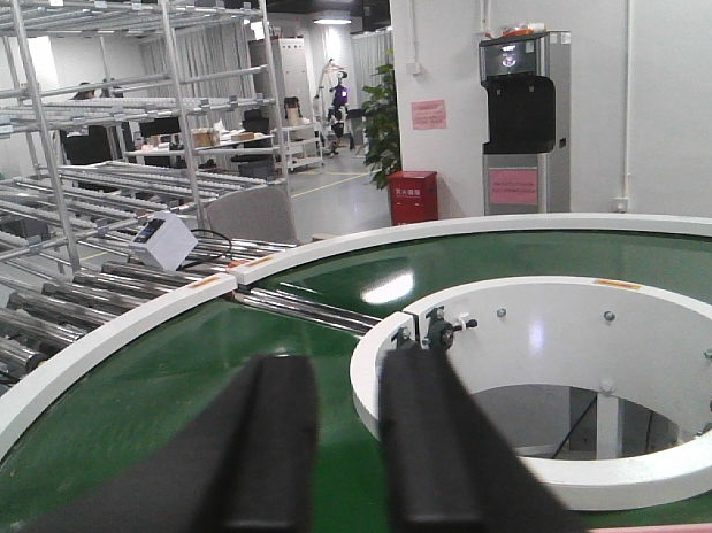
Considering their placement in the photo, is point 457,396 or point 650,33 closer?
point 457,396

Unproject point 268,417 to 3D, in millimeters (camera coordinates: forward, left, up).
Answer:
(101, 15, -27)

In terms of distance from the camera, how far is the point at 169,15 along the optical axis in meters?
2.049

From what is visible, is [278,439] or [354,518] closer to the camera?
[278,439]

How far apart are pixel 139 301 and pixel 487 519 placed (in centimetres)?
149.3

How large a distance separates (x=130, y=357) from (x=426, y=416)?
1.066 meters

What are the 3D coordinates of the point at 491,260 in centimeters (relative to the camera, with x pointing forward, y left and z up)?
(139.1, -33.1, 1.6)

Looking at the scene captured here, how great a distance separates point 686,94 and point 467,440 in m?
3.440

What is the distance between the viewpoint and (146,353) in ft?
3.526

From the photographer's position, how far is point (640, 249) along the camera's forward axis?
135.0 centimetres

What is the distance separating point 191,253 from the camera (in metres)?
1.793

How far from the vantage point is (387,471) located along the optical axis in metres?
0.089

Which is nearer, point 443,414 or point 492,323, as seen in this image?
point 443,414

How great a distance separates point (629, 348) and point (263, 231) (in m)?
1.533

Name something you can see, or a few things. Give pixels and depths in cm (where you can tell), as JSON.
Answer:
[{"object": "tall dispenser machine", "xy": [523, 117], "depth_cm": 313.0}, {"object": "red cabinet", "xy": [413, 199]}, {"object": "polished grey floor", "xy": [338, 203]}, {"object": "green circular conveyor belt", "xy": [165, 381], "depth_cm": 96.3}]

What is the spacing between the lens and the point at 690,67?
2896 mm

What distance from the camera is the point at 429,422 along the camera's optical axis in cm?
9.2

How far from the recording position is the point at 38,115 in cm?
172.4
